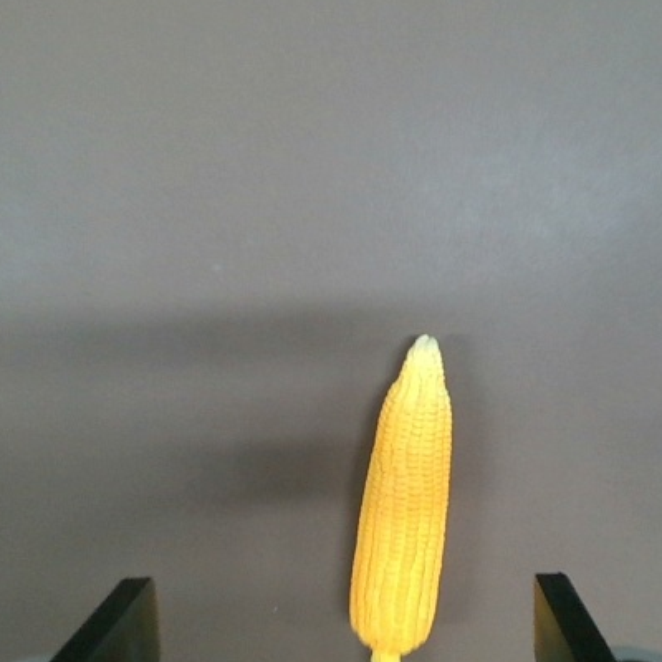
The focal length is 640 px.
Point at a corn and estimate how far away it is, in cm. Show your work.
Position in the image: (406, 490)
Opposite edges: (361, 507), (446, 518)
Span in the image = √((446 - 361)² + (518 - 507)²) = 86 px
Physical span ≈ 4.7 cm
Depth = focal length · physical span / span in the image = 640 · 4.7 / 86 = 35.0 cm
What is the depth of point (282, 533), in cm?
38.6
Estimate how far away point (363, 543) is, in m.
0.357
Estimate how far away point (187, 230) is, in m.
0.359
